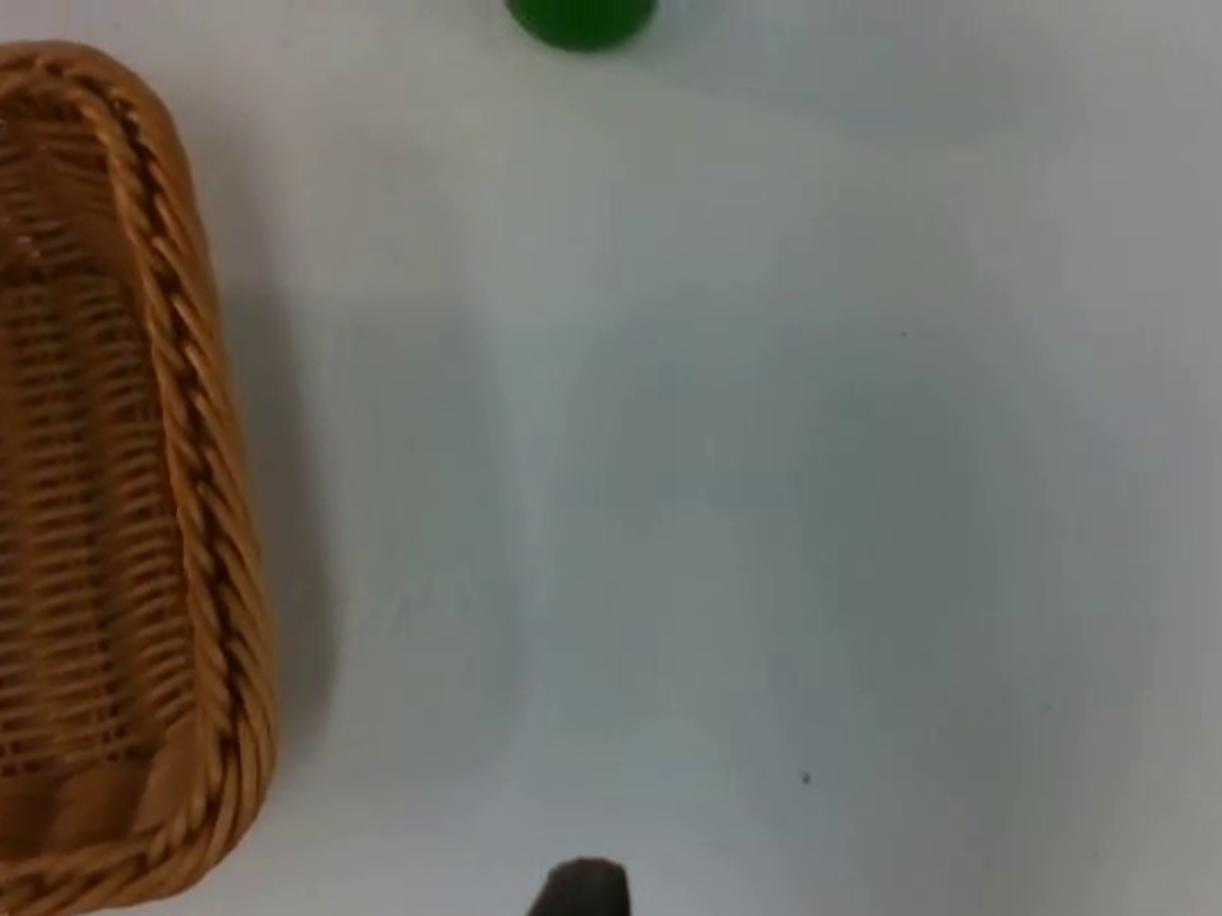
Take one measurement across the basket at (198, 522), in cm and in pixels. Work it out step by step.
Physical size ≈ 18.7 cm
Edge pixels: (122, 66), (122, 905)
Size in the image = 905 - 66 = 839 px
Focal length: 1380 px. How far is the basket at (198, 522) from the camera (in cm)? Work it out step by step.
Distance = focal length · physical size / size in the image = 1380 · 18.7 / 839 = 30.8 cm
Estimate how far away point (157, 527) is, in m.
0.353
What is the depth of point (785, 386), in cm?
37.1
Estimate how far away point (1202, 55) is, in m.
0.387
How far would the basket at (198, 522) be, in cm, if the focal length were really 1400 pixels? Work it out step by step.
Distance = focal length · physical size / size in the image = 1400 · 18.7 / 839 = 31.2 cm
